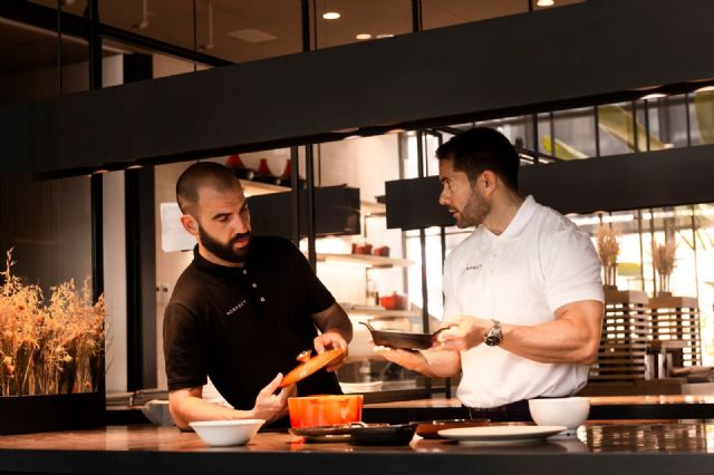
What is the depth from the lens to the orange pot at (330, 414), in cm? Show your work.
Opposite edges: (288, 413), (362, 407)
Real span across the line of sight ≈ 17.3 cm
Span in the image = √((362 − 288)² + (413 − 407)²) = 74 px
Focal length ≈ 1120 px
Distance from the camera = focal length × real span / span in the image = 1120 × 17.3 / 74 = 261.8 cm
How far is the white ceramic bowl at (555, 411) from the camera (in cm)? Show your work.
Opposite edges: (529, 409), (590, 409)
Real span across the line of sight ≈ 12.9 cm
Span in the image = 590 − 529 = 61 px
Distance from the camera = focal length × real span / span in the image = 1120 × 12.9 / 61 = 236.9 cm
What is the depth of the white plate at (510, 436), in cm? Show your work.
Opposite edges: (440, 436), (565, 430)
Real span across the line of sight ≈ 24.1 cm
Span in the image = √((565 − 440)² + (436 − 430)²) = 125 px
Distance from the camera = focal length × real span / span in the image = 1120 × 24.1 / 125 = 215.9 cm
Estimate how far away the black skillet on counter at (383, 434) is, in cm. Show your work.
Opposite edges: (349, 433), (415, 433)
Real span across the line of sight ≈ 13.4 cm
Span in the image = 415 − 349 = 66 px
Distance from the camera = focal length × real span / span in the image = 1120 × 13.4 / 66 = 227.4 cm
